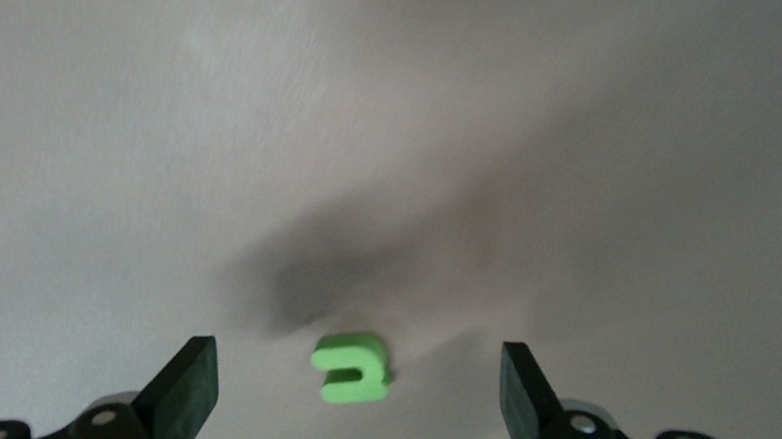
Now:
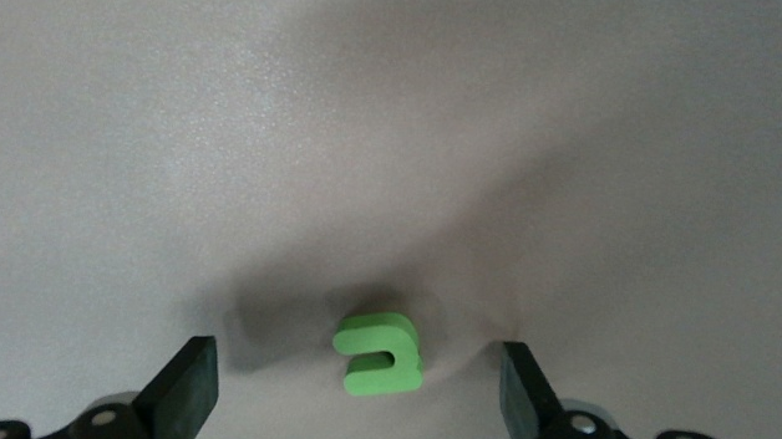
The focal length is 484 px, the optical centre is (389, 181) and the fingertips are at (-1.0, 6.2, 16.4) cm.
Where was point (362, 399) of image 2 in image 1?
[338, 405]
